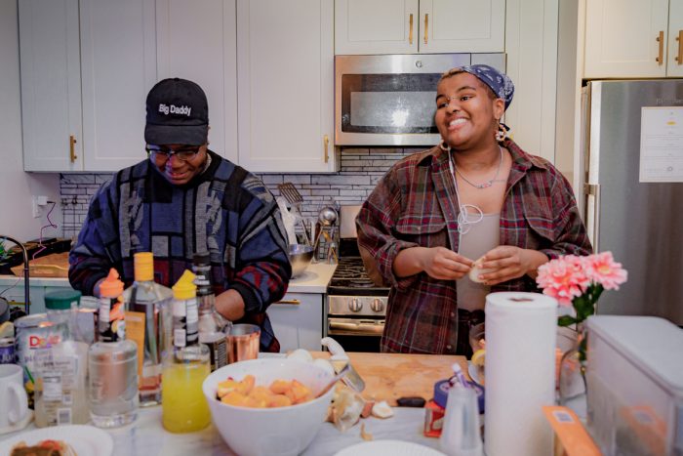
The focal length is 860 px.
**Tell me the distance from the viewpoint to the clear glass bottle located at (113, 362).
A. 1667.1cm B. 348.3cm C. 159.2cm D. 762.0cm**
C

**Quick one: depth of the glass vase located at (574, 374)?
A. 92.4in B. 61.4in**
B

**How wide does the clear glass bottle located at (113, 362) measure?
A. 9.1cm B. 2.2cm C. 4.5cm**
A

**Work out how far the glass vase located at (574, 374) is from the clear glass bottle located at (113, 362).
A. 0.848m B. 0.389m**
A

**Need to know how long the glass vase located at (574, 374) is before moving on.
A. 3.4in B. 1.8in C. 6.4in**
C

